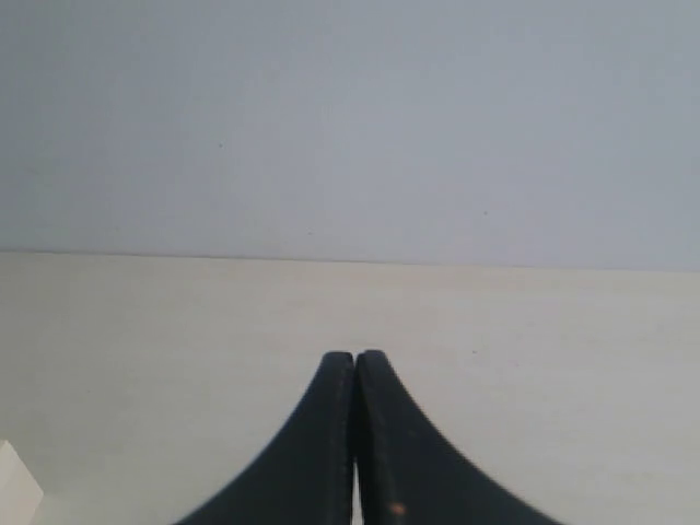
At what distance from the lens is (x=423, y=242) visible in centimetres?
65.7

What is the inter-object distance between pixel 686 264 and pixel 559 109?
0.266 m

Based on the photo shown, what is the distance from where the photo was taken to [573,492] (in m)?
0.436

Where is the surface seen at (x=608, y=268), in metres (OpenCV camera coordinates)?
(0.314, 0.033, 0.655)

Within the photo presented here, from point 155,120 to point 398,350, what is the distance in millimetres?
359

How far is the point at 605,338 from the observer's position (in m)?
0.567

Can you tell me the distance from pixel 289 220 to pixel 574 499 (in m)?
0.408

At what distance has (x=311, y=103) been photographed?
0.559m

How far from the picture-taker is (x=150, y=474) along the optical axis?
1.512 ft

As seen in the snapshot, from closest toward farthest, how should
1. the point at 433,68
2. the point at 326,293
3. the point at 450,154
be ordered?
the point at 433,68, the point at 450,154, the point at 326,293

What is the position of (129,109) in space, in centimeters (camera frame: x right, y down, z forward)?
(-23.5, -14.1, 58.4)

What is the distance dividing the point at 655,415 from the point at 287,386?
0.340m

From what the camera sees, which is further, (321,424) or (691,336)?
(691,336)

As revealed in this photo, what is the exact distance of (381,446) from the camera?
8.0cm

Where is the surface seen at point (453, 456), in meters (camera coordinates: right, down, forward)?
(0.015, 0.031, 0.077)

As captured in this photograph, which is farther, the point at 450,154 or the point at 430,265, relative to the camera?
the point at 430,265

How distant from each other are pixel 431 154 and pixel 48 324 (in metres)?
0.465

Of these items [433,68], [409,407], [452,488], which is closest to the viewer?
[452,488]

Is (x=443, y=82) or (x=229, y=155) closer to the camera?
(x=443, y=82)

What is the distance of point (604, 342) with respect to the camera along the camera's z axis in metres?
0.562

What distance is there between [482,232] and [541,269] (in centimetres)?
9.2

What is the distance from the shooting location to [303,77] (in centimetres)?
54.3

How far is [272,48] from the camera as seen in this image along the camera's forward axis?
52.8cm
